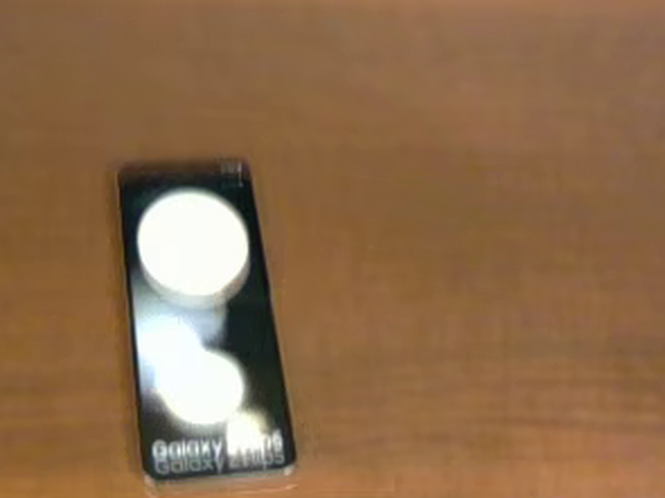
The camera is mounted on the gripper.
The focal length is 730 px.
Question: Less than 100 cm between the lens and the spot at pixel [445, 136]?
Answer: Yes

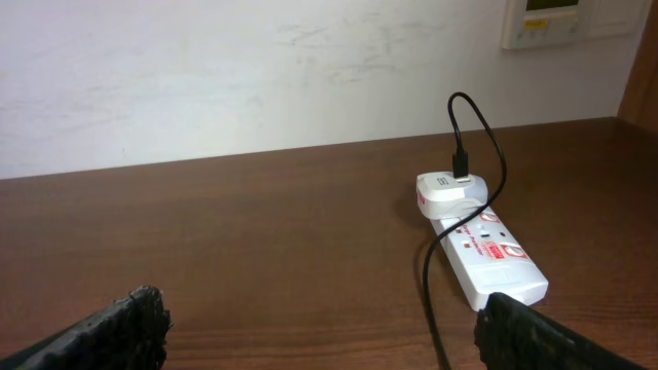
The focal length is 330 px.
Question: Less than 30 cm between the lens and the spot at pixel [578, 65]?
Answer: No

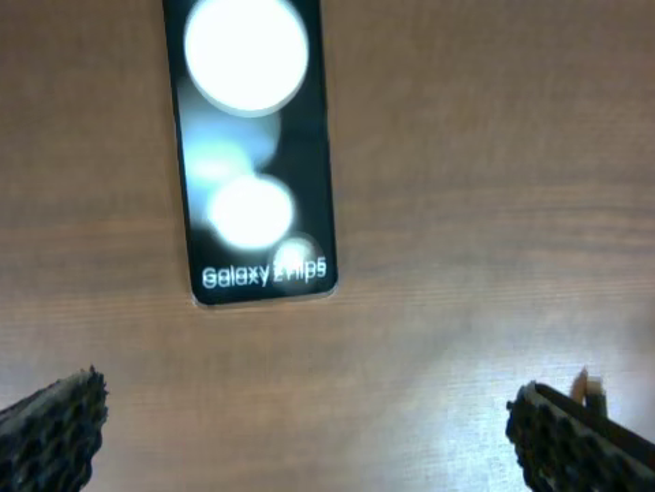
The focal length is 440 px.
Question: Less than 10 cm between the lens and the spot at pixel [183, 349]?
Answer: No

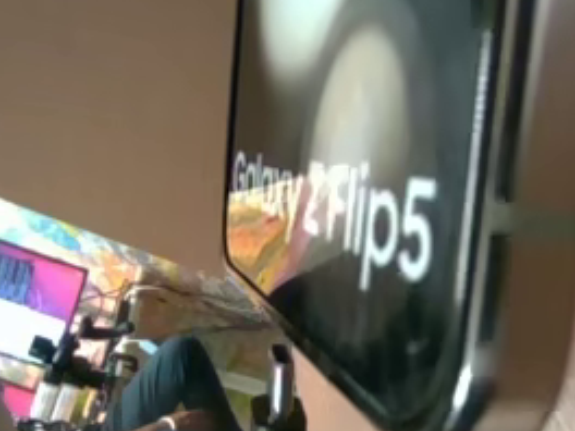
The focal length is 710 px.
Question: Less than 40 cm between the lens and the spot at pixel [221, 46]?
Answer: No

